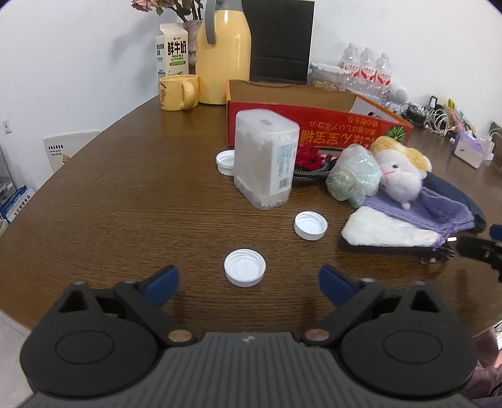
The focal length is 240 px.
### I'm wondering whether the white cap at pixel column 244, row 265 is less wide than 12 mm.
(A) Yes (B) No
(B)

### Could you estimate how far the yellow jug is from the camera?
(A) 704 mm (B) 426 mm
(B)

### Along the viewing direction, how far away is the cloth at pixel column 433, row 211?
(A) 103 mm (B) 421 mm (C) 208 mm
(C)

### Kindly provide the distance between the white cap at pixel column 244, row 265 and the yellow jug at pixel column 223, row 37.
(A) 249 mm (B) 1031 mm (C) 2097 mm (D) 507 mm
(D)

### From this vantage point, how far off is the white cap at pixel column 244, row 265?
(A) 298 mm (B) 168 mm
(B)

